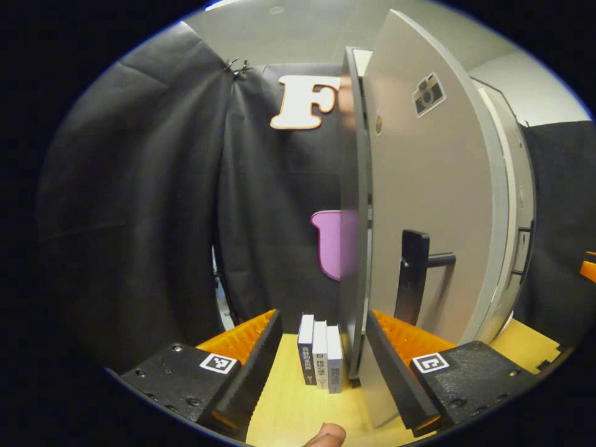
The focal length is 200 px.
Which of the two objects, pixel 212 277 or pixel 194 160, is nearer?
pixel 194 160

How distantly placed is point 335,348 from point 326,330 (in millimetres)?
92

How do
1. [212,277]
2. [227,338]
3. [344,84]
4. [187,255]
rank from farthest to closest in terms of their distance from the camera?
[212,277] → [187,255] → [344,84] → [227,338]

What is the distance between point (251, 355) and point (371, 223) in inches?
11.18

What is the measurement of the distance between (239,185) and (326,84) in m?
0.550

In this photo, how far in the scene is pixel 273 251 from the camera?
70.4 cm

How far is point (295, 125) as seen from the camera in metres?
0.612

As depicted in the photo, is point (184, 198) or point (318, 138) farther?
point (318, 138)

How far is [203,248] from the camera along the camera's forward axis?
0.552 meters

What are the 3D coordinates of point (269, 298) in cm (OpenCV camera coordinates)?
(-11.8, 32.8, 72.1)

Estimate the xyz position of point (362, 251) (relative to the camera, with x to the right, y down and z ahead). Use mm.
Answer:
(105, 51, 309)

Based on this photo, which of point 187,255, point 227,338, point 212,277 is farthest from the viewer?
point 212,277

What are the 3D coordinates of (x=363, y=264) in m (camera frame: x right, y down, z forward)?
(0.107, 0.077, 0.309)

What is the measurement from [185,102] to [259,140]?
0.320 metres

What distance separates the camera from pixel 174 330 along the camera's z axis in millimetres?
389

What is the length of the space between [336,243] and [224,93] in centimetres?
77.3

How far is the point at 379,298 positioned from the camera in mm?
272

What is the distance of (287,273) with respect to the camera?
2.333 feet

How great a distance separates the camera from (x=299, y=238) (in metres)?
0.700

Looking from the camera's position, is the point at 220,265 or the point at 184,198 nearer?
the point at 184,198

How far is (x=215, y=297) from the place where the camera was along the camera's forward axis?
593 millimetres

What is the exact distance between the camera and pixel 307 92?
593 millimetres

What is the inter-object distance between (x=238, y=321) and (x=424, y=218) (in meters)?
0.804
